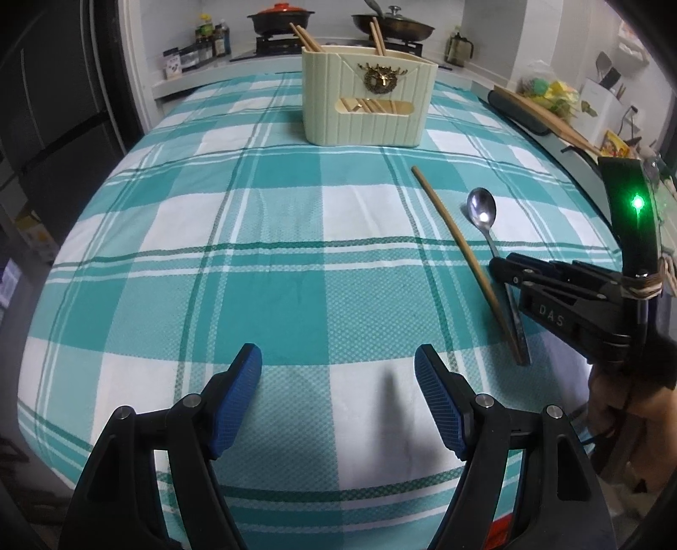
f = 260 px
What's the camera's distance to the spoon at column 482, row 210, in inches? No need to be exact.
approximately 9 inches
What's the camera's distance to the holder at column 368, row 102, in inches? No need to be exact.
approximately 10 inches
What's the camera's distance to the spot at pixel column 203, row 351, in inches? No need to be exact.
approximately 6 inches
